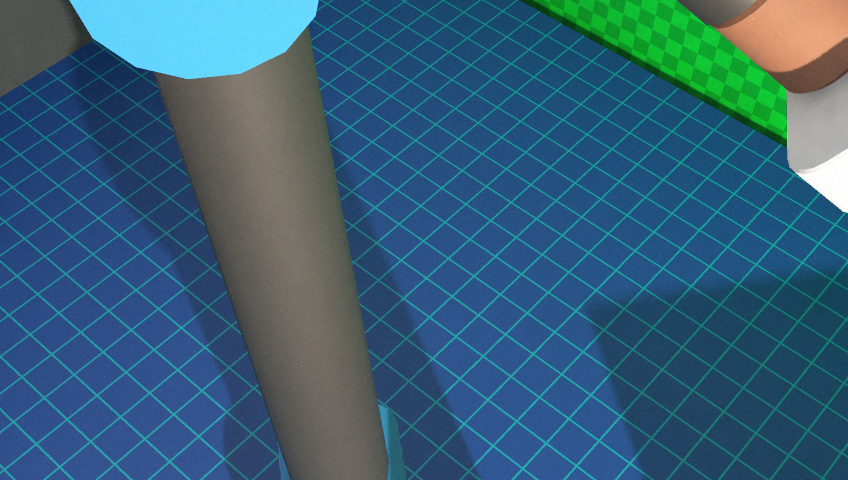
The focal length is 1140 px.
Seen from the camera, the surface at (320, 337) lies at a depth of 0.401 meters.
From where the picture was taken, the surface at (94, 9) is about 0.265 meters away.
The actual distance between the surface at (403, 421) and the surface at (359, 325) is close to 0.275 meters.
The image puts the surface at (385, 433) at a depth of 0.535 meters.
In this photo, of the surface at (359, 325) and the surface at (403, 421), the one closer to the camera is the surface at (359, 325).
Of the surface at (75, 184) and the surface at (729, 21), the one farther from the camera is the surface at (75, 184).
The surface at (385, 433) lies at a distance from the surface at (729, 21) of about 0.249 meters.
